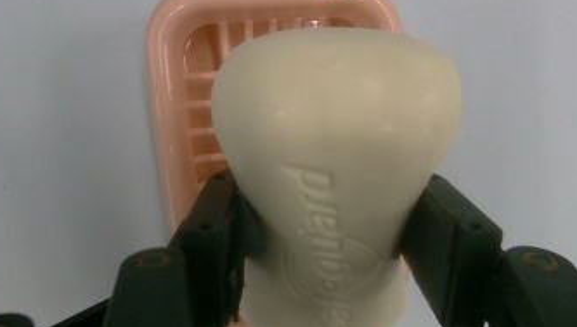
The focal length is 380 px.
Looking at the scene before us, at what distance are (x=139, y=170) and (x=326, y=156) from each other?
0.10 metres

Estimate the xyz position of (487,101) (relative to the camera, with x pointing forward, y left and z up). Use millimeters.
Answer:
(173, -91, 29)

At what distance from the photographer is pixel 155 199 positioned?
0.502 ft

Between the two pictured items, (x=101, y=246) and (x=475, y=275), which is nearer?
(x=475, y=275)

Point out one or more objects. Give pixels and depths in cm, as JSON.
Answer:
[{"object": "pink slatted soap dish", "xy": [181, 66], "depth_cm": 12.3}]

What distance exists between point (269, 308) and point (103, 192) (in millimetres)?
91

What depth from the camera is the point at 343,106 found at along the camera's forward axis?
71mm

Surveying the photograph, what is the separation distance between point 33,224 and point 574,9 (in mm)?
250

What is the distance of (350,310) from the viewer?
8.9cm

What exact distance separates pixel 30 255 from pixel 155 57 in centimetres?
9.9

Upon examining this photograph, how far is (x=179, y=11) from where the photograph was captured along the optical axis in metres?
0.11

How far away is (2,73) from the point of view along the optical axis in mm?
135

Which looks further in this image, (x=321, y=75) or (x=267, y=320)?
(x=267, y=320)

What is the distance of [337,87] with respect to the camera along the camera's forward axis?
7.1 centimetres

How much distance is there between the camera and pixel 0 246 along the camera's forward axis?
0.14 metres

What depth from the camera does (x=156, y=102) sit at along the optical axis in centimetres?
12.0

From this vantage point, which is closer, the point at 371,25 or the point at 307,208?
the point at 307,208

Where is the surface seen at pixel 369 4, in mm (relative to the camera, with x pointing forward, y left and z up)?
(121, -26, 51)
